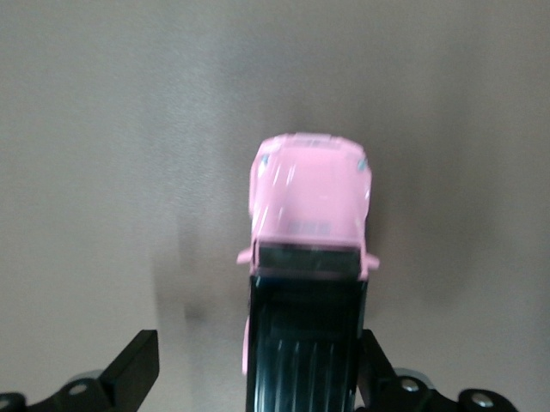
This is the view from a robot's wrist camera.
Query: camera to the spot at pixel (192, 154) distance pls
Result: 159 mm
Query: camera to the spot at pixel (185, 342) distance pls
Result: 176 mm
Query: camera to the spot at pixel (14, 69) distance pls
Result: 154 mm
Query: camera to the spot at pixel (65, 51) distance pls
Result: 152 mm
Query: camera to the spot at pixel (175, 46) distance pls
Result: 151 mm
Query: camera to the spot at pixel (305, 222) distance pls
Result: 123 mm
